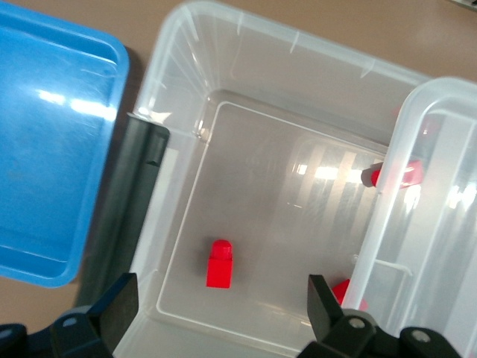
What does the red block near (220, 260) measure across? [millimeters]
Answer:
approx. 30 mm
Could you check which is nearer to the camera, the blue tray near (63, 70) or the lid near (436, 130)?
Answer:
the lid
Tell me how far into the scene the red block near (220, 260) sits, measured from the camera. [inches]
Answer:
approx. 14.3 in
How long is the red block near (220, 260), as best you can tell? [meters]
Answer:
approx. 0.059 m
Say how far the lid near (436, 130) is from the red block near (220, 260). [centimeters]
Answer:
approx. 26.5 cm
